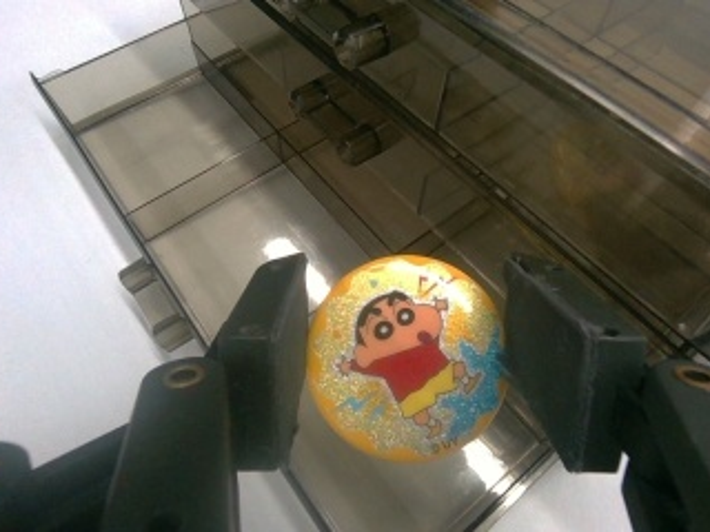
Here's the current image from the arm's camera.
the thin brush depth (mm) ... Thin brush not found.
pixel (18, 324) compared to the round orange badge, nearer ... round orange badge
